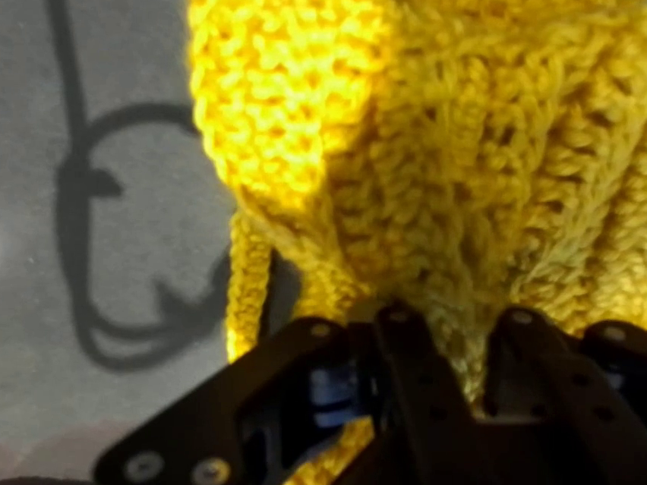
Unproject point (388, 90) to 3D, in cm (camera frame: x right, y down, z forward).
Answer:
(1.4, -3.4, 12.3)

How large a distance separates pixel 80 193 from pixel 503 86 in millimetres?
140

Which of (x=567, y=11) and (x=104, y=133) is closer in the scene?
(x=567, y=11)

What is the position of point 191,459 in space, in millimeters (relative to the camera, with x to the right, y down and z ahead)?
(-20, 33, 85)

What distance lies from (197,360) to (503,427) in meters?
0.135

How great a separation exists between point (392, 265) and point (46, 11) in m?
0.133

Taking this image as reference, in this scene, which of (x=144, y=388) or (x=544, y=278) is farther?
(x=144, y=388)

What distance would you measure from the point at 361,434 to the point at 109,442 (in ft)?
0.439

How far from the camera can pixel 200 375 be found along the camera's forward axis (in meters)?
0.207

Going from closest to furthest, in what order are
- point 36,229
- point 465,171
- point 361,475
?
point 361,475 → point 465,171 → point 36,229

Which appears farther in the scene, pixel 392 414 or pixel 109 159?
pixel 109 159

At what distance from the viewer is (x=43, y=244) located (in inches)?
7.80

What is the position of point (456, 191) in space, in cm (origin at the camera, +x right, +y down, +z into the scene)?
(3.1, -1.2, 13.0)

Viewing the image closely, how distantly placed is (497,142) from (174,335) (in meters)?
0.133

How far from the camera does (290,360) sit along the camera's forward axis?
0.357 ft

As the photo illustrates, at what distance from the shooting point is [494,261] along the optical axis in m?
0.134

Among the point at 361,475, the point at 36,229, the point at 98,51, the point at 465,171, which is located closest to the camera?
the point at 361,475

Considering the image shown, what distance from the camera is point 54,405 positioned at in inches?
8.68

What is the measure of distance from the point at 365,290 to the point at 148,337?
103 mm

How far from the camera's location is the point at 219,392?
10.0 centimetres

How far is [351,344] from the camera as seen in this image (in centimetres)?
12.4

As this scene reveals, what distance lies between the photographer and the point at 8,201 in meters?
0.194

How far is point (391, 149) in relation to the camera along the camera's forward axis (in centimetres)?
12.5
